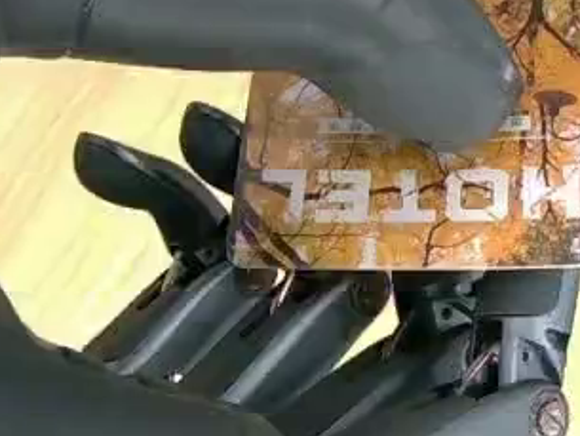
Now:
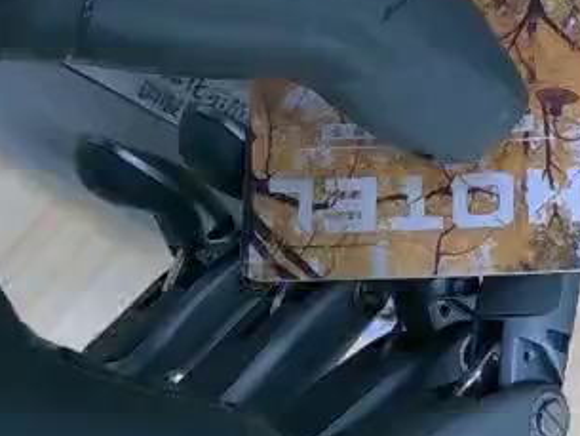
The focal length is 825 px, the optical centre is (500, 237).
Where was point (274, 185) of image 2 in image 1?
moved
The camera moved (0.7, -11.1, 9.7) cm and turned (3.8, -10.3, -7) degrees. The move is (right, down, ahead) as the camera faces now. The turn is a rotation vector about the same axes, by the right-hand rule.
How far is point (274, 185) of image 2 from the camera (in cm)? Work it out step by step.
Same point in image 1: it moved, so can't triangulate
Depth by eye ~ 12.3 cm
